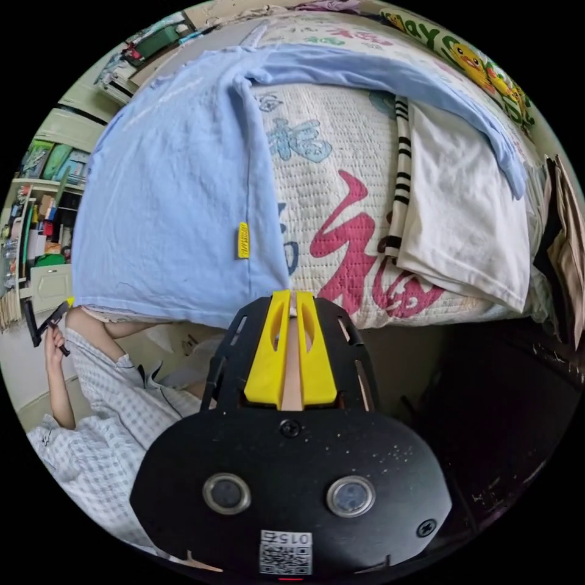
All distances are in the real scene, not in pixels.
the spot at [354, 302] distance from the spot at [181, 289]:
231 mm
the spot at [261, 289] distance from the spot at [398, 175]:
223 mm
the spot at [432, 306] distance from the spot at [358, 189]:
191 mm
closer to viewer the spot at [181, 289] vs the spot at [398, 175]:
The spot at [398, 175]
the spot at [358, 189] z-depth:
177 mm
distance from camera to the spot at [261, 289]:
201 mm
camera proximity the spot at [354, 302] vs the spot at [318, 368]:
The spot at [318, 368]
